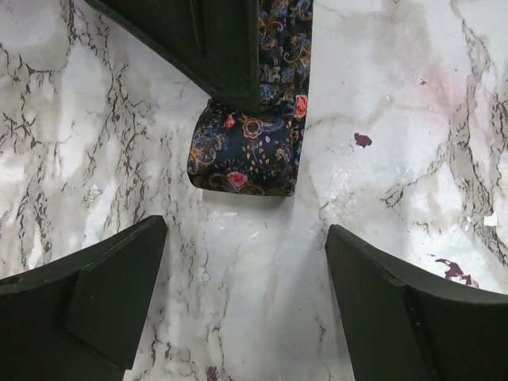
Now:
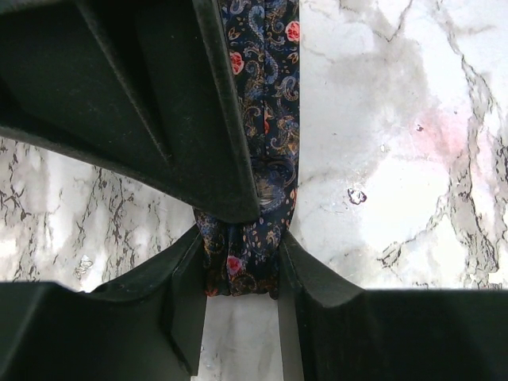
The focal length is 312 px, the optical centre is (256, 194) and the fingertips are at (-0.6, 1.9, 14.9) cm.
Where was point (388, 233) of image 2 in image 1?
[391, 175]
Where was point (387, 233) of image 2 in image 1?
[391, 175]
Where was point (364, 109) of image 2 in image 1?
[371, 62]
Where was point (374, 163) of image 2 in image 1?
[379, 111]
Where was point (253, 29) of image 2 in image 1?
out of view
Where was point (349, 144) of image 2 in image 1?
[357, 92]
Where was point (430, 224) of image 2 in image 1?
[431, 169]
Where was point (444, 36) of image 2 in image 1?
[446, 1]
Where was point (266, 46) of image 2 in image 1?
out of view
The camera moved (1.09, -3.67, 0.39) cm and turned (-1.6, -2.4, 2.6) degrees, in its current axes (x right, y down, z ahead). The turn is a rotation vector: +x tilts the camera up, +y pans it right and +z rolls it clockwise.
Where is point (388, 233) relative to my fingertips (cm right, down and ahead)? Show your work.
Same point in image 1: (391, 175)
Lens distortion: small
Corrected for the turn = (391, 175) rotated by (1.6, 2.4, -2.6) degrees = (406, 159)
Parallax in y = 159 - 233 = -74 px
Pixels from centre = 159 - 194 = -35 px
Depth = (focal length * move down - pixels from centre * move ahead) / parallax = (312 * (-3.67) - (-35) * 0.39) / (-74) = (-1145.04 - (-13.65)) / (-74) = -1131.39 / (-74) = 15.3 cm
Right of the camera = (x - centre x) * depth / focal length = (388 - 256) * 15.3 / 312 = 6.5 cm
Down from the camera = (y - centre y) * depth / focal length = (233 - 194) * 15.3 / 312 = 1.9 cm
From the fingertips = (right, down, depth) - fingertips = (6.5, 1.9, 15.3) - (-0.6, 1.9, 14.9) = (7.1, 0.0, 0.4) cm
Between the fingers? no
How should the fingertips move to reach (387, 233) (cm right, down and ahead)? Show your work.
Same point in image 1: (391, 175)
Lens distortion: small
Corrected for the turn = (391, 175) rotated by (1.6, 2.4, -2.6) degrees = (406, 159)
Parallax in y = 159 - 233 = -74 px
Pixels from centre = 159 - 194 = -35 px
Depth = (focal length * move down - pixels from centre * move ahead) / parallax = (312 * (-3.67) - (-35) * 0.39) / (-74) = (-1145.04 - (-13.65)) / (-74) = -1131.39 / (-74) = 15.3 cm
Right of the camera = (x - centre x) * depth / focal length = (387 - 256) * 15.3 / 312 = 6.4 cm
Down from the camera = (y - centre y) * depth / focal length = (233 - 194) * 15.3 / 312 = 1.9 cm
From the fingertips = (right, down, depth) - fingertips = (6.4, 1.9, 15.3) - (-0.6, 1.9, 14.9) = (7.0, 0.0, 0.4) cm
Between the fingers? no
